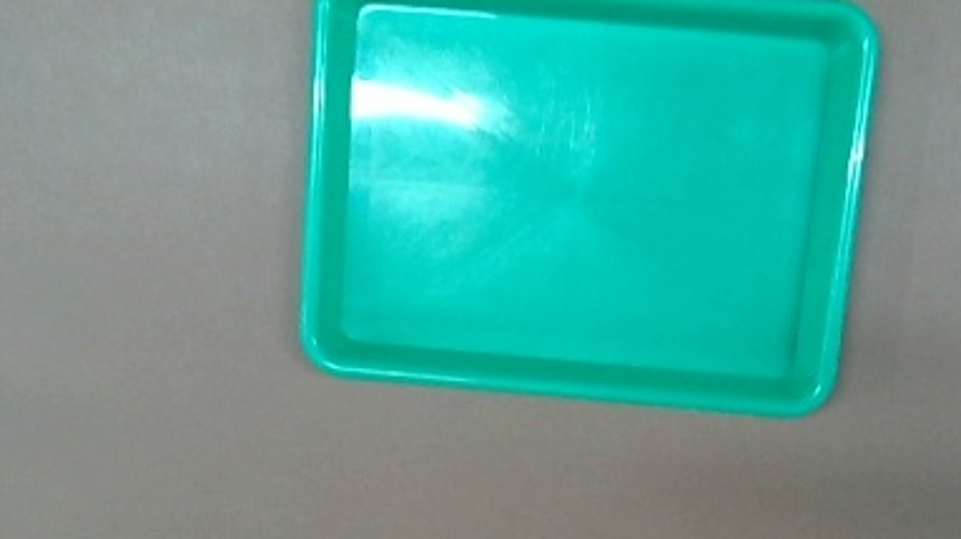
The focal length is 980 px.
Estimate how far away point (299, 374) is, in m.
0.64
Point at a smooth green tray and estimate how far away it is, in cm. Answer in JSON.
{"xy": [585, 186], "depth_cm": 61.7}
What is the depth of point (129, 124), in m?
0.62
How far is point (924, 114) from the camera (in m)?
0.60
